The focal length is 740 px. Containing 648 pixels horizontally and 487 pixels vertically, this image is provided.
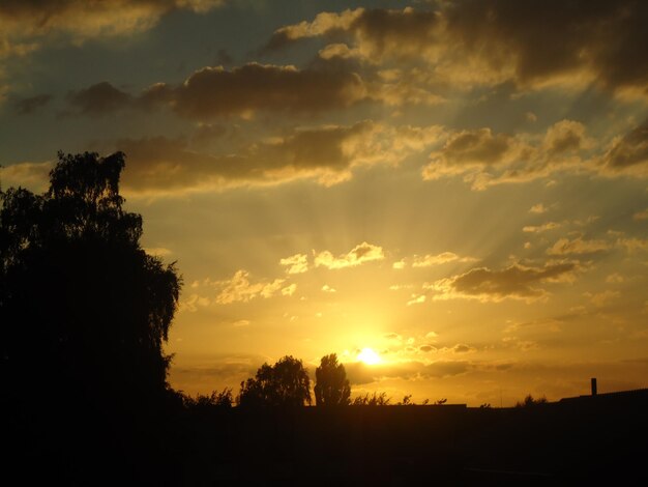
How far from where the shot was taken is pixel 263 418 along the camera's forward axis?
2213 inches

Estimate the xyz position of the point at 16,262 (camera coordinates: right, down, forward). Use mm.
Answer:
(-15115, 940, 36344)

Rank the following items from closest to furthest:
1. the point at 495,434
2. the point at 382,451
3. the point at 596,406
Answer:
the point at 596,406 → the point at 495,434 → the point at 382,451

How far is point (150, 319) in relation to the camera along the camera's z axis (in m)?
40.4

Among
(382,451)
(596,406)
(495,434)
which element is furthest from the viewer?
(382,451)

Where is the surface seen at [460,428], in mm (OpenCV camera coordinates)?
(10105, 13716, 54969)

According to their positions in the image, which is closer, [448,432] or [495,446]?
[495,446]

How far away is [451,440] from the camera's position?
2082 inches

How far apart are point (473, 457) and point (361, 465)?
14195 millimetres

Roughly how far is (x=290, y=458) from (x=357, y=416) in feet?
19.8

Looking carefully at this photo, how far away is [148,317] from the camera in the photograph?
3919cm

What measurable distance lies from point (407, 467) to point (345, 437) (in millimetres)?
13858

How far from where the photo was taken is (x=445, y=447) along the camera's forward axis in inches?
1793

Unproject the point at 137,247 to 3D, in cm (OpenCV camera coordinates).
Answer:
(-1002, 19, 3972)

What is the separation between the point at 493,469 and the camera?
36.4 meters

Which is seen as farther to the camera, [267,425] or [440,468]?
[267,425]

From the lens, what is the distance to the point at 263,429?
182ft

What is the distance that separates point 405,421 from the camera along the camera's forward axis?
55375 millimetres

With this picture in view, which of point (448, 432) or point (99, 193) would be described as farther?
point (448, 432)

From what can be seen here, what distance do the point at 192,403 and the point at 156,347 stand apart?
490 cm

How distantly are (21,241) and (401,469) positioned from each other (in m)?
24.2

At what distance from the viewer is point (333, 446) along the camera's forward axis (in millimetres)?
55219

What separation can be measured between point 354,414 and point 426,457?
50.5 ft
